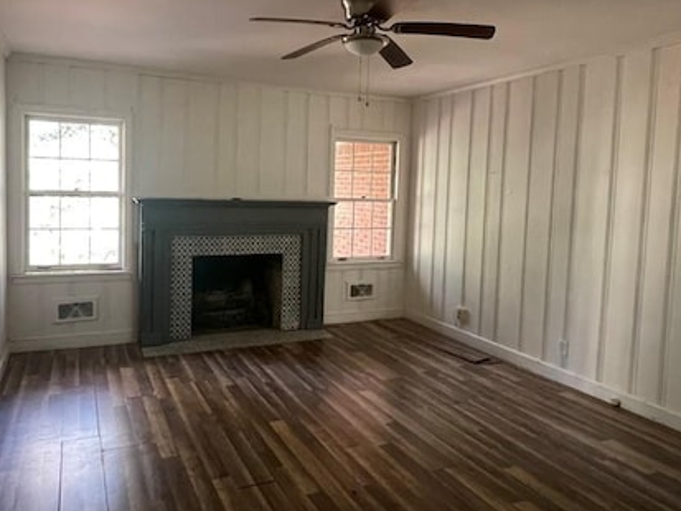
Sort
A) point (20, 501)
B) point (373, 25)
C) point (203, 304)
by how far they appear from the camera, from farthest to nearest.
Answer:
point (203, 304)
point (373, 25)
point (20, 501)

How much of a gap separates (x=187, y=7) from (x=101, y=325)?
3.01 m

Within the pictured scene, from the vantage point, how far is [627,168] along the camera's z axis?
12.3 feet

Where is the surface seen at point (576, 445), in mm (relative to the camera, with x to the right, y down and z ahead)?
(1400, 1138, 3249)

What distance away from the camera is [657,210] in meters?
3.62

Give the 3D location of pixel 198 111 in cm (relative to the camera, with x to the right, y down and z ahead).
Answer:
(-140, -142, 464)

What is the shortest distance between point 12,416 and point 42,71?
2.80 m

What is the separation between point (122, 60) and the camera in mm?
3986

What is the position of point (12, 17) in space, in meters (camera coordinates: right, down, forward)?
(-2.12, -1.54, 2.89)

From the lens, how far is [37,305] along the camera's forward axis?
412cm

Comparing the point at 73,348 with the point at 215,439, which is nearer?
the point at 215,439

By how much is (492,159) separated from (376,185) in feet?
4.65

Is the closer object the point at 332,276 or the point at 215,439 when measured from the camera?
the point at 215,439

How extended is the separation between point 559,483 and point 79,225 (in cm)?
409

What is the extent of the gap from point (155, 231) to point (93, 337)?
114cm

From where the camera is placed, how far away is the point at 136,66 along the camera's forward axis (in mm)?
4215

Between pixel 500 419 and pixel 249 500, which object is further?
pixel 500 419

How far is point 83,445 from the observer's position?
9.08 feet

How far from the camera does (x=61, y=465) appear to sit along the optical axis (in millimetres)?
2562

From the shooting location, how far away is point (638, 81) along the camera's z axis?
364 cm

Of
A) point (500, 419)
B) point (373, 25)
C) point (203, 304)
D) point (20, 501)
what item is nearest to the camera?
point (20, 501)

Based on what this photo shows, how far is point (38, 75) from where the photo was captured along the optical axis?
154 inches

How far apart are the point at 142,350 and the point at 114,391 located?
34.6 inches
